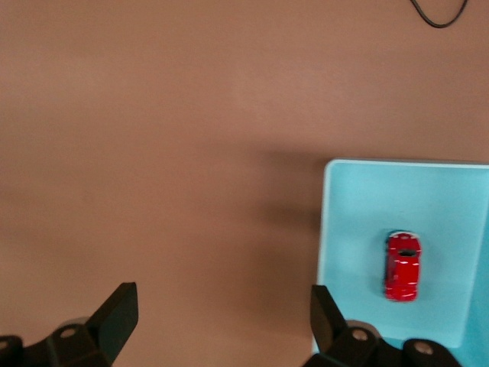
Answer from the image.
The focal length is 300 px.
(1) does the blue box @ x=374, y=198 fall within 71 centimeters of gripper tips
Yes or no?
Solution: yes
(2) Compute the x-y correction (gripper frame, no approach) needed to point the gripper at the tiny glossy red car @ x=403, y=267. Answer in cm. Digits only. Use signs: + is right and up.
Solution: 23.9, -8.9
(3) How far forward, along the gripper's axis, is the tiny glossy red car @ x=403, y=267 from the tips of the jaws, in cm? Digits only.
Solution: 24.9
